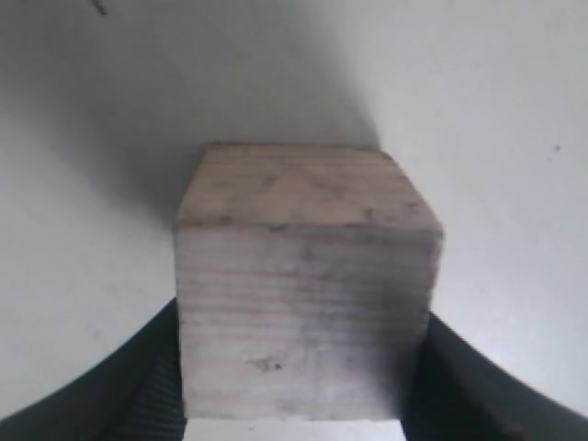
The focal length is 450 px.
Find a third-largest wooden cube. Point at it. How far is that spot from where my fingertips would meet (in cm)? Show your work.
Where the fingertips would meet: pixel (290, 322), depth ≈ 12.0 cm
Third-largest wooden cube: pixel (303, 285), depth ≈ 8.6 cm
Forward = object depth - fingertip depth = 8.6 - 12.0 = -3.4 cm
Right of the fingertips ≈ 0.3 cm
Down from the fingertips ≈ -1.6 cm
Straight-line distance = √(forward² + right² + down²) = √((-3.4)² + 0.3² + (-1.6)²) = 3.8 cm
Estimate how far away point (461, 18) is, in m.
0.117
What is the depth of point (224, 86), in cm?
12.1
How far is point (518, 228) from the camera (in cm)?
14.7
